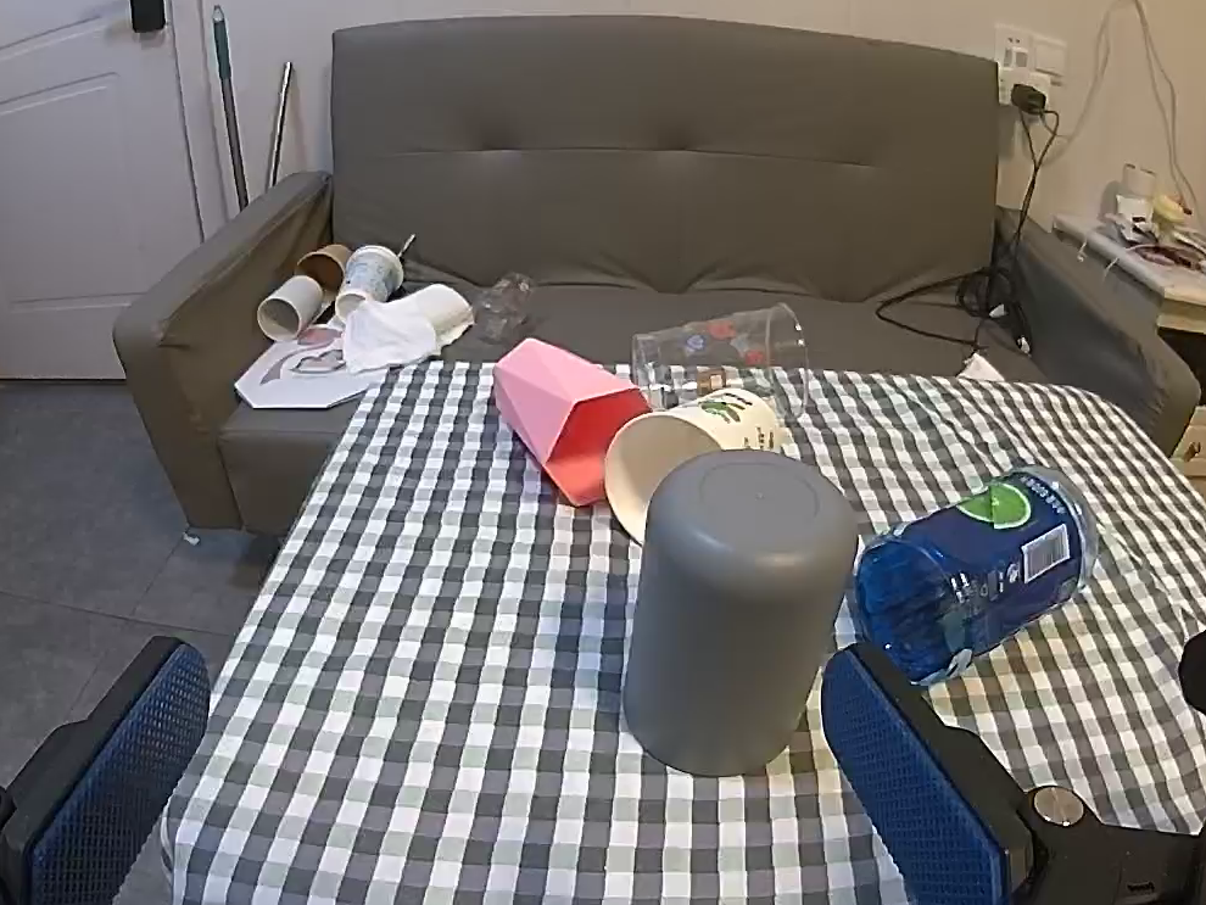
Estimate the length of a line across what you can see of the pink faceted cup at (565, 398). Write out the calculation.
True size ~ 6.2 cm
Opposite edges: (534, 462), (585, 359)
Size in pixels = sqrt((585 - 534)**2 + (462 - 359)**2) = 115 px
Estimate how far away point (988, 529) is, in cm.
25.6
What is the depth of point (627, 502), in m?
0.362
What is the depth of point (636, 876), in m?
0.213
